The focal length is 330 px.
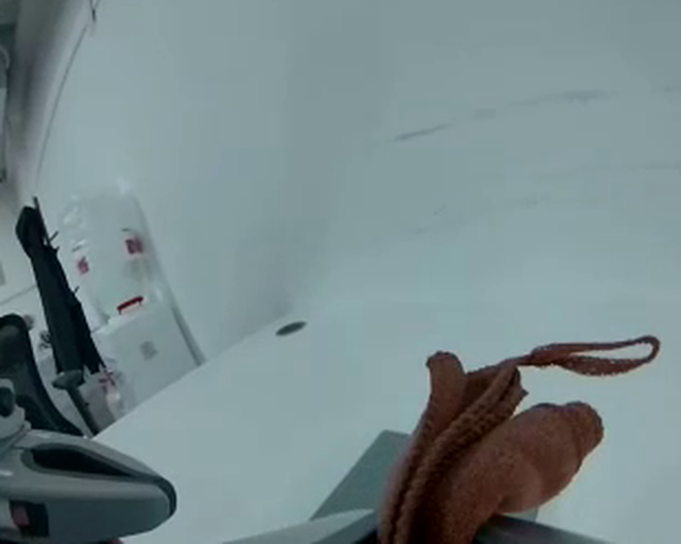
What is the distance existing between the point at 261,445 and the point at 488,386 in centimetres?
33.0

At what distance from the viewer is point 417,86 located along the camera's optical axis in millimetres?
528

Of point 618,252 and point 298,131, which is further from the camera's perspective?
point 298,131

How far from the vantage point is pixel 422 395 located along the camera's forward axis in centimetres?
34.0

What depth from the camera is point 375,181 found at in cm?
62.2

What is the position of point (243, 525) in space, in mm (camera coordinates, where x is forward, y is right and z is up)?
(243, -98, -212)

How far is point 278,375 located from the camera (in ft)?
1.69

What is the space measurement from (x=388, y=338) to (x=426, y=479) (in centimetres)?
44.5

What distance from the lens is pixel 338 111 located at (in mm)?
636

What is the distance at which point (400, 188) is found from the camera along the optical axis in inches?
23.40

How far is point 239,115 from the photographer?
2.659 ft

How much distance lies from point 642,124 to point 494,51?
0.23 m

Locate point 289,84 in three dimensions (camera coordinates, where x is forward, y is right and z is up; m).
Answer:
(0.691, -0.115, 0.385)

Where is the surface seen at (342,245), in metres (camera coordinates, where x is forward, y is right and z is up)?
(0.712, 0.004, 0.055)

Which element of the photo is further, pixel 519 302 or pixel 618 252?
pixel 519 302

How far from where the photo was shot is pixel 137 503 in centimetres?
14.5

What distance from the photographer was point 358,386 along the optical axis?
40.5cm

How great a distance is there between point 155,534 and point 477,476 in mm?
352

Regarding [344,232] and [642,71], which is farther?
[344,232]

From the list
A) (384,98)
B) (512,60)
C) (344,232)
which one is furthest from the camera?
(344,232)

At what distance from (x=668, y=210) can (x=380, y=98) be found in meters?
0.49

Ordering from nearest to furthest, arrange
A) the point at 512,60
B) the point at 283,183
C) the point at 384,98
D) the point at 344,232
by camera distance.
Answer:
the point at 512,60, the point at 384,98, the point at 344,232, the point at 283,183

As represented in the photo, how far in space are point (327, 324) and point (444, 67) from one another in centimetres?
50.3
